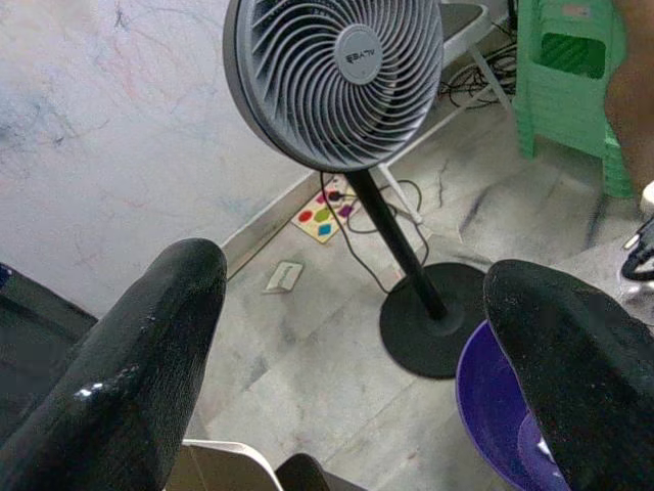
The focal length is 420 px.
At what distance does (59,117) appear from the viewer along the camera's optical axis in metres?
0.993

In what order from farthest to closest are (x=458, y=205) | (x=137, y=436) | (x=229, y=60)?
1. (x=458, y=205)
2. (x=229, y=60)
3. (x=137, y=436)

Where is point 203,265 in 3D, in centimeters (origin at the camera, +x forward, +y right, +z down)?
(8.8, -2.7, 0.4)

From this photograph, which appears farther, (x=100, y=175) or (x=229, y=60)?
(x=100, y=175)

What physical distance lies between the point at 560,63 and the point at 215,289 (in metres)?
1.035

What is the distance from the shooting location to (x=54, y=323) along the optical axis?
108.6 centimetres

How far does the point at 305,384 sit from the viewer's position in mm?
1006

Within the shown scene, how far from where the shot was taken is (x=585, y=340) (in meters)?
0.066

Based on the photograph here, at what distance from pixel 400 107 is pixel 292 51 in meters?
0.158

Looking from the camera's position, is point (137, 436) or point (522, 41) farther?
point (522, 41)

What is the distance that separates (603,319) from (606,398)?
0.013m

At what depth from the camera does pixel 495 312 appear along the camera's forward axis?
0.098 m

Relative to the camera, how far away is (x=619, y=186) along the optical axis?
92.2 cm

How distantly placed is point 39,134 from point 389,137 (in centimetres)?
91.3

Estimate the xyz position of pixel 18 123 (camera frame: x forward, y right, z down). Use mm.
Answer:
(959, -724, -285)

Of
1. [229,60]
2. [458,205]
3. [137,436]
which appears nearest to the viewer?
[137,436]

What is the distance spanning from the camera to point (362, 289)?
110.1cm

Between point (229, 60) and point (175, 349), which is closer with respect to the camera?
point (175, 349)

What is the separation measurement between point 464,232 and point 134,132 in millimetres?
903

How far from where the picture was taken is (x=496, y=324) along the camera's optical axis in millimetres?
98

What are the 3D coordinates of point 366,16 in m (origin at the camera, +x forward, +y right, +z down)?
(0.451, 0.040, -0.250)

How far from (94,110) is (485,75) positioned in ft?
3.377

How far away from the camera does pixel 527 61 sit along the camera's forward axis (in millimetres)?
934
